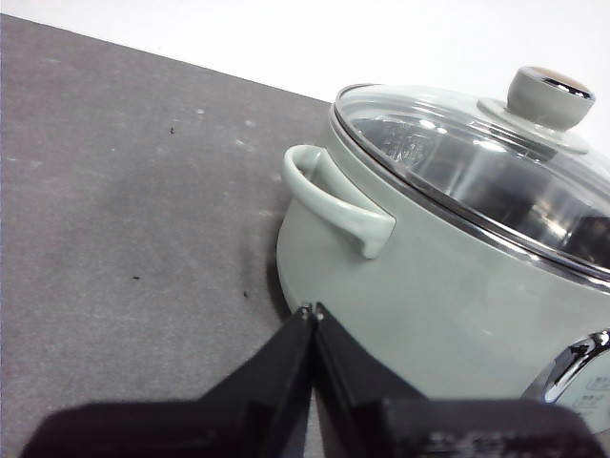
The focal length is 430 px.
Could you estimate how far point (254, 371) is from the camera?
89 millimetres

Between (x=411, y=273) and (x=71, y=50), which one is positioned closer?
(x=411, y=273)

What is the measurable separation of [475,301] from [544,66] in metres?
0.785

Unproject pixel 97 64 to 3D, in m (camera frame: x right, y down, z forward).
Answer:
(-0.283, -0.218, 0.575)

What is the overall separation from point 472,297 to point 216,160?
1.077 feet

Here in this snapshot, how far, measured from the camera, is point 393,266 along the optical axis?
22.2 cm

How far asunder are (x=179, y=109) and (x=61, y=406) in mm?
408

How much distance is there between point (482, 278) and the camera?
0.199 meters

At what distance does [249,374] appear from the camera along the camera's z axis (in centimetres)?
8.8

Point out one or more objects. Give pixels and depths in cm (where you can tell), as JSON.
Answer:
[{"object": "steamer", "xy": [419, 297], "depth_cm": 21.7}, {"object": "lid", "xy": [477, 162]}]

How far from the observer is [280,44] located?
72.4cm

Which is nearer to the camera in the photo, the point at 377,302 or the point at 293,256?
the point at 377,302

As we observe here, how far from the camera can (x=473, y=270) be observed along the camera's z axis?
7.87 inches

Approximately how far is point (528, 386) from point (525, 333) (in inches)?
1.30

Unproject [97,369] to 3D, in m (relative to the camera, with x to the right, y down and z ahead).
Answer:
(-0.115, 0.075, 0.233)

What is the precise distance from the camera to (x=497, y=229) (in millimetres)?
192

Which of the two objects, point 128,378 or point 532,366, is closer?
point 532,366

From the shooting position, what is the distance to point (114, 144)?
42.4 cm
